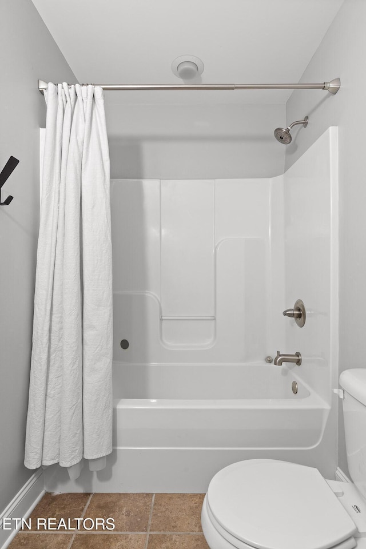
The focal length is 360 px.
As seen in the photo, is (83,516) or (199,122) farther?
(199,122)

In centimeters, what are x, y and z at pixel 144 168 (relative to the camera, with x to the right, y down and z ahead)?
(-29, -78, 268)

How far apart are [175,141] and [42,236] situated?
1.47 meters

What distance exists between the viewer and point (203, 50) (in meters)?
2.06

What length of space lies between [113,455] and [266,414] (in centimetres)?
76

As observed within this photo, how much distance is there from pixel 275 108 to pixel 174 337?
185cm

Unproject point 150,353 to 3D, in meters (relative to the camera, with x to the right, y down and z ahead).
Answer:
(-0.23, 0.56, 2.59)

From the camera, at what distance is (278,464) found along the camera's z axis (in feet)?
4.26

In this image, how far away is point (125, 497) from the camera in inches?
68.3

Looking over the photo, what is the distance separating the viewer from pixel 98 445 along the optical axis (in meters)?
1.63

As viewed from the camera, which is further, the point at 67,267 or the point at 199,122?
the point at 199,122

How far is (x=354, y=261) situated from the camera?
5.12 feet

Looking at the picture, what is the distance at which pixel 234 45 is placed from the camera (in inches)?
79.5

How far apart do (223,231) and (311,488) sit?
1765 millimetres

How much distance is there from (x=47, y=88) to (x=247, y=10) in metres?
1.03

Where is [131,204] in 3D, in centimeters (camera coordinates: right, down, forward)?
(-37, -50, 260)

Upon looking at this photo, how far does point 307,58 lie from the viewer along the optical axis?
214cm

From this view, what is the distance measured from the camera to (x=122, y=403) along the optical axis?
1.74 metres

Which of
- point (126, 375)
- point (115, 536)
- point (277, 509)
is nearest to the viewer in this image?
point (277, 509)

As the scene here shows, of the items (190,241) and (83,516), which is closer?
(83,516)

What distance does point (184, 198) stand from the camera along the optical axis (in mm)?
2605

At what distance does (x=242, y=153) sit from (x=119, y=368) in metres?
1.79

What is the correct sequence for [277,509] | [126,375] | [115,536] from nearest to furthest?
[277,509], [115,536], [126,375]
